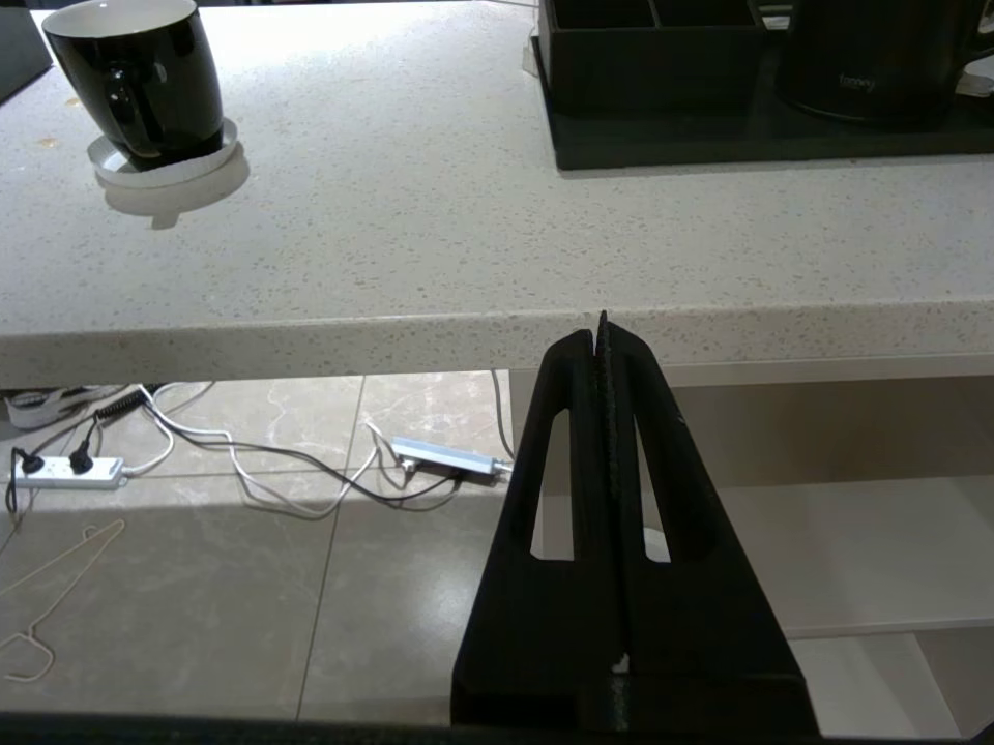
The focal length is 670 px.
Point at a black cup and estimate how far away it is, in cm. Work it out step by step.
Location: (132, 50)
Opposite edges: (78, 98), (211, 58)
Span in pixels = √((211 - 78)² + (98 - 58)²) = 139 px
Physical span ≈ 8.3 cm
Distance = focal length × physical span / span in pixels = 670 × 8.3 / 139 = 40.0 cm
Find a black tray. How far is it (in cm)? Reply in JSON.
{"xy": [610, 141], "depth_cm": 47.5}
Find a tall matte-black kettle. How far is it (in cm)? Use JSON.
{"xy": [877, 53], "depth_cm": 47.9}
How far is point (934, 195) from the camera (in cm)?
43.8
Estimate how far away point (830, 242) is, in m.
0.40
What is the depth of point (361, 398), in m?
1.51
